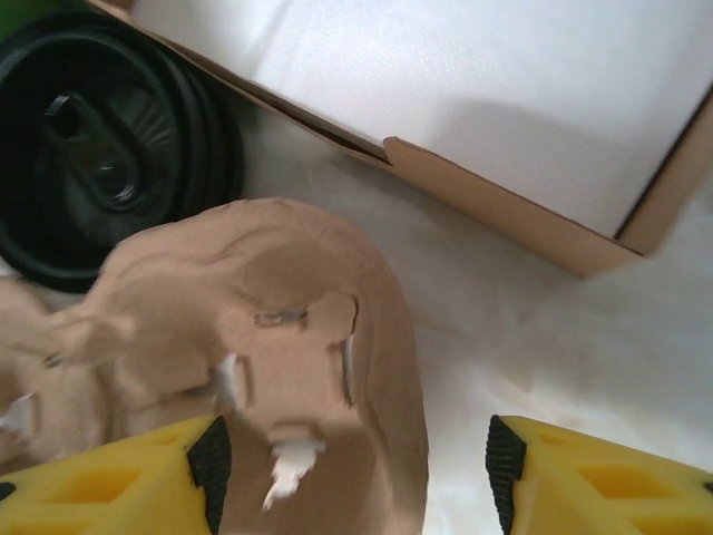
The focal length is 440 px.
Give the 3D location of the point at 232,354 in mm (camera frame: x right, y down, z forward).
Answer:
(-46, 31, 162)

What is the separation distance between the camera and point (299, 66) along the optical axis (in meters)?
0.148

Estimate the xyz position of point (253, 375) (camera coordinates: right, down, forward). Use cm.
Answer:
(-3.8, 3.8, 16.2)

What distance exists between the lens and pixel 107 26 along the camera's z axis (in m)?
0.136

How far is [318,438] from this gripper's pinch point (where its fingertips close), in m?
0.064

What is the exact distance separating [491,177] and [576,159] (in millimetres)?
23

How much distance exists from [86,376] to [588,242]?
0.146m

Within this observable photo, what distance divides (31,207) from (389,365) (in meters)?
0.145

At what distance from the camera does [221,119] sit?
0.141 meters

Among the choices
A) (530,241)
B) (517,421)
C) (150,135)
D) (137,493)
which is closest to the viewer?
(137,493)

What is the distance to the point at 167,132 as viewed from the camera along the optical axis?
0.459 ft

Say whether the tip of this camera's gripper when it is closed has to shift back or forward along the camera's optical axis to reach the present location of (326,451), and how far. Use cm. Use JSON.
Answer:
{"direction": "forward", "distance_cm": 5.4}

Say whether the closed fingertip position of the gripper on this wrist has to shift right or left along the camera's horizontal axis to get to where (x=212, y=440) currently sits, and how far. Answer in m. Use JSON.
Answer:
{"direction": "left", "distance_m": 0.029}

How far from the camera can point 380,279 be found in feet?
0.364

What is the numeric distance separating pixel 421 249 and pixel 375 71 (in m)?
0.060

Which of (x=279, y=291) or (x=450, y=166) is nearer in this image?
(x=450, y=166)

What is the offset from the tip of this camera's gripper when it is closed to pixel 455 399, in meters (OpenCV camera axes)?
(0.032, 0.007, 0.051)

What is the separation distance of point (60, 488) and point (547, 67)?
14.8 centimetres

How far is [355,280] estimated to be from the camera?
0.113 metres

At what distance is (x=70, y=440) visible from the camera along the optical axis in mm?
134

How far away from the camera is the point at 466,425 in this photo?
14.2cm

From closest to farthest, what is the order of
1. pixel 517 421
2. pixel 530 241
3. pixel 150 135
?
1. pixel 517 421
2. pixel 530 241
3. pixel 150 135

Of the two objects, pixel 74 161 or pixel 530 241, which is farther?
pixel 74 161

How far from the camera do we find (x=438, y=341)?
148 mm

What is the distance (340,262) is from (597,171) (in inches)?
2.97

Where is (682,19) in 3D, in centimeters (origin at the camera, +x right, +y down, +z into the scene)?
(8.7, -6.8, 11.7)

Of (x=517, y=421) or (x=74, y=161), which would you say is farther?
(x=74, y=161)
